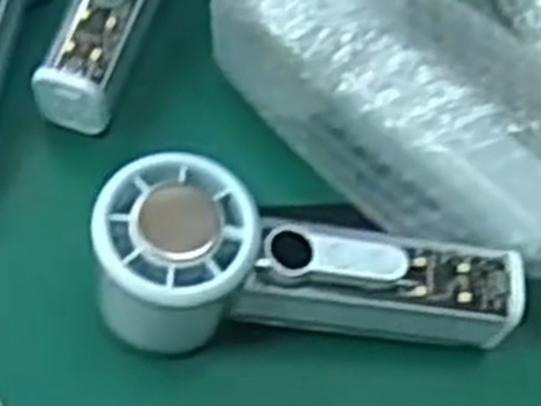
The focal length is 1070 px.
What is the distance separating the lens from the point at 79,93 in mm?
420

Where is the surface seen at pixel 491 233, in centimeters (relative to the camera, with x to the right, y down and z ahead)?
(8.3, 1.1, 41.4)

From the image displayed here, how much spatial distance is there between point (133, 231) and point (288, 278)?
0.057 metres

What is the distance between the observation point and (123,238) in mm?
364

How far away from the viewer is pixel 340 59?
404 millimetres

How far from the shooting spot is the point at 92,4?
1.422 ft

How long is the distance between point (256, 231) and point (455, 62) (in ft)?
0.322

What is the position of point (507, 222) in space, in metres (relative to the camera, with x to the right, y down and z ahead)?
(0.089, 0.007, 0.412)

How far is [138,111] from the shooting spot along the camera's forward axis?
46.5 centimetres

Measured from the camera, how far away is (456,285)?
394 millimetres

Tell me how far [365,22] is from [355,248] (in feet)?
0.279

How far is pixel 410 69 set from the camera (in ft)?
1.304

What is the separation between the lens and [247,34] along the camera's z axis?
0.417 metres

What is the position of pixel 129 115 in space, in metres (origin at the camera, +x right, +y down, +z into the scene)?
(-0.061, -0.038, 0.463)

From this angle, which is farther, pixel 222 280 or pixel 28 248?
pixel 28 248

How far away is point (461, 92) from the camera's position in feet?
1.289

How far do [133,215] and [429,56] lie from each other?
0.405 ft

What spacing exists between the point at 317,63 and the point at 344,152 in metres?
0.036

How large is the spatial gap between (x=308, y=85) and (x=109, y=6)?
9.1 cm
